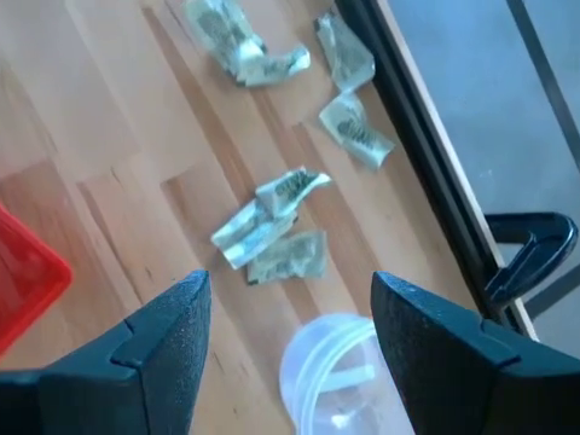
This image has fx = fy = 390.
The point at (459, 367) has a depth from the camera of 0.070 meters.
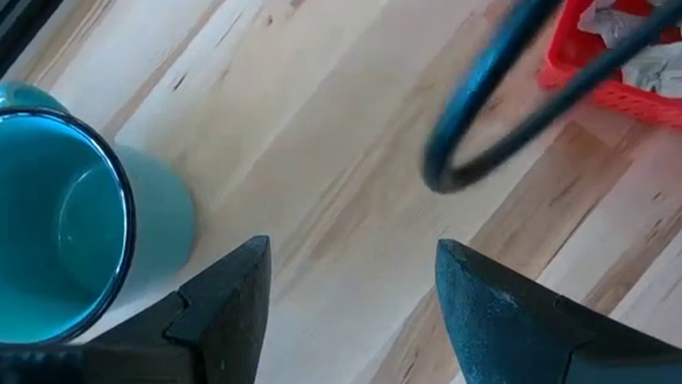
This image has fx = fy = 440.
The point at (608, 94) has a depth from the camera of 0.237 meters.
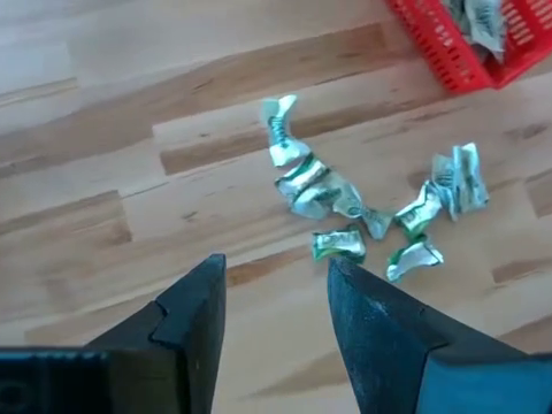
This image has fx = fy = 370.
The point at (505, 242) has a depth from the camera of 0.365 meters.
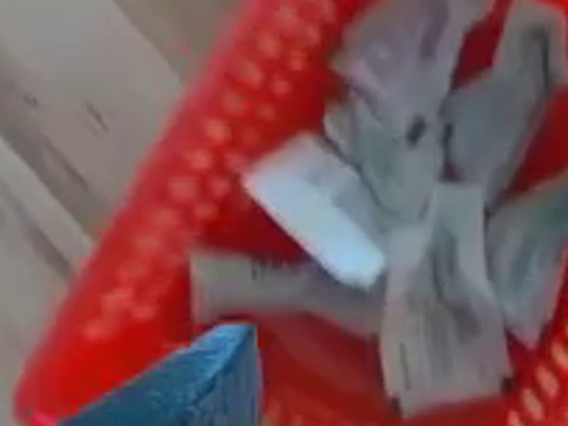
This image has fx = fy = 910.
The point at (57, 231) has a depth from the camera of 0.247 meters.
